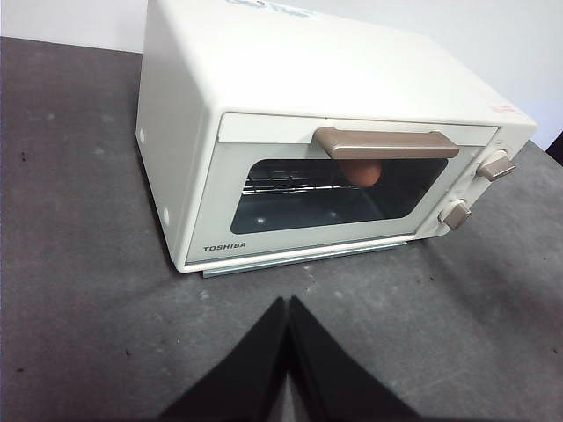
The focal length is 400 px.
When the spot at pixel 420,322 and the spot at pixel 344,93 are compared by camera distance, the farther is the spot at pixel 420,322.
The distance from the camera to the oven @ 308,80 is 31.5 centimetres.
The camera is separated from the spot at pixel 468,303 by 50.2 centimetres.
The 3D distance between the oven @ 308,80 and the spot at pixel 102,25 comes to 48.3 centimetres.
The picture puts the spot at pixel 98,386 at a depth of 30.2 centimetres.
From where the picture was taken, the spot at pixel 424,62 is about 44.9 centimetres away.
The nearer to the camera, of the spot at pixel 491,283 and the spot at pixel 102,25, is the spot at pixel 491,283.
